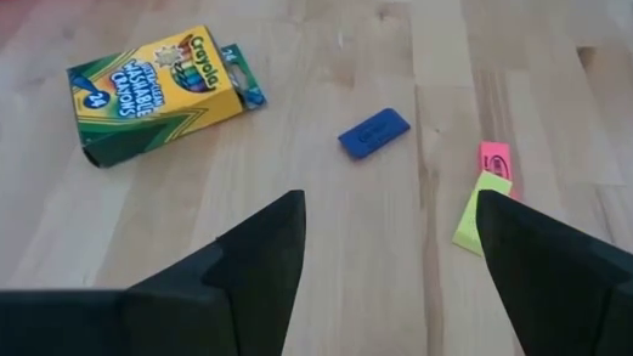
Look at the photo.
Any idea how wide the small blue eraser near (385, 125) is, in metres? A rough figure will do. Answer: About 0.02 m.
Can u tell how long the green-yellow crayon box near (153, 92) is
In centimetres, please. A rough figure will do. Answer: About 12 cm.
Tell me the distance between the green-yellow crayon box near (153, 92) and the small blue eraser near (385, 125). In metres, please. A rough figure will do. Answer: About 0.16 m.
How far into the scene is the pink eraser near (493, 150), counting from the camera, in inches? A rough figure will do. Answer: About 11 in.
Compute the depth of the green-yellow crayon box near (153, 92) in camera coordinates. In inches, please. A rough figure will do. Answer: About 10 in.
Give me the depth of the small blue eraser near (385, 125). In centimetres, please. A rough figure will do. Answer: About 28 cm.
